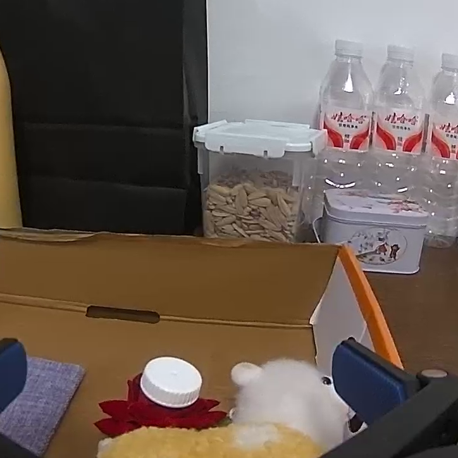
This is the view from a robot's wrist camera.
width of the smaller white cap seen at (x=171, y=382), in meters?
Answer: 0.029 meters
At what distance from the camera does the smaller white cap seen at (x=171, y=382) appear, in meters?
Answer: 0.223 meters
